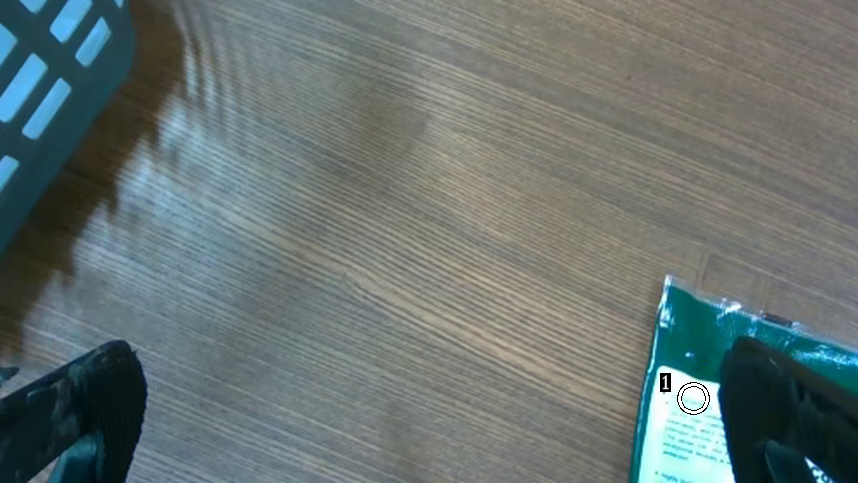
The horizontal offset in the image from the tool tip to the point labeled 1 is 12.4 cm to the right.
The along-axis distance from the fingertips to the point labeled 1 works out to 12.1 cm.
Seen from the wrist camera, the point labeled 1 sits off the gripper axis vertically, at 14.0 cm down.
